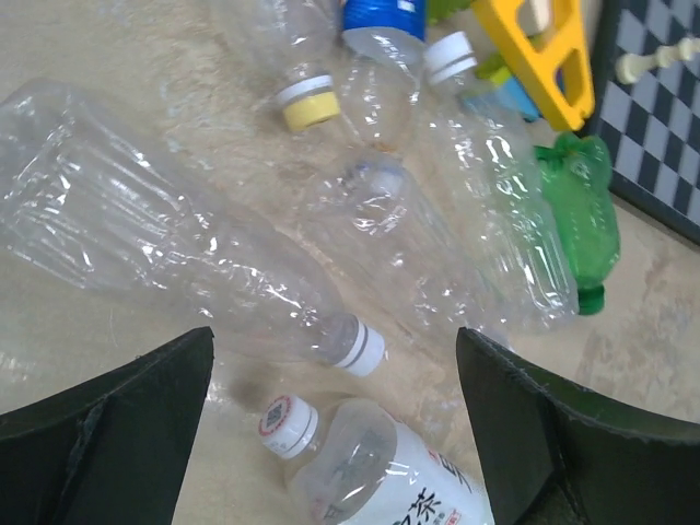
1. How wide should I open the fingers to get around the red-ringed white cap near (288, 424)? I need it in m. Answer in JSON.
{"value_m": 0.029}
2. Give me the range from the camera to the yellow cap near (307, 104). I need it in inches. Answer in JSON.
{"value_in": 8.6}
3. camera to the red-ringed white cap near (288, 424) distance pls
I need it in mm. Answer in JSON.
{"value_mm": 215}
